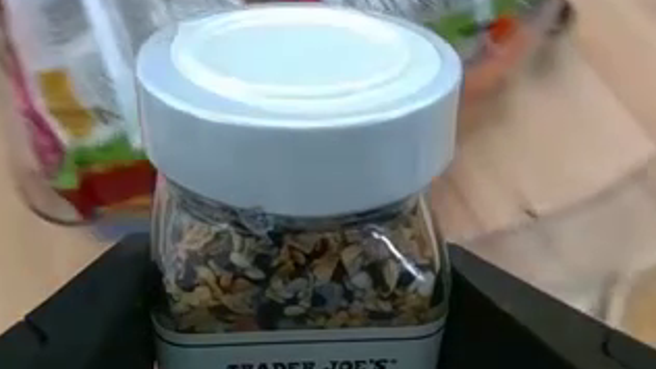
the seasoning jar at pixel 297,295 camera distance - 3.4 inches
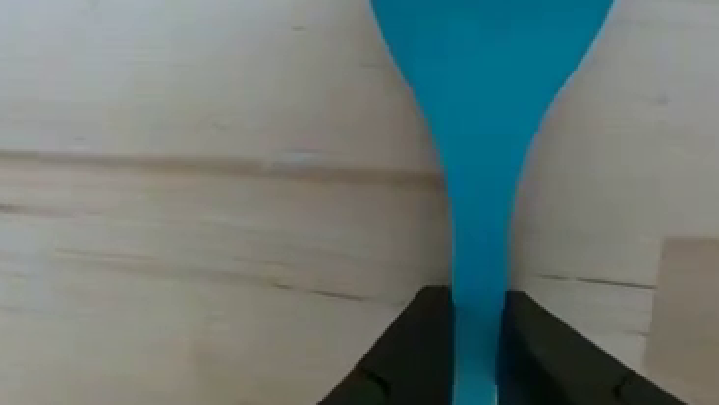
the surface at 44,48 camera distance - 4.1 inches
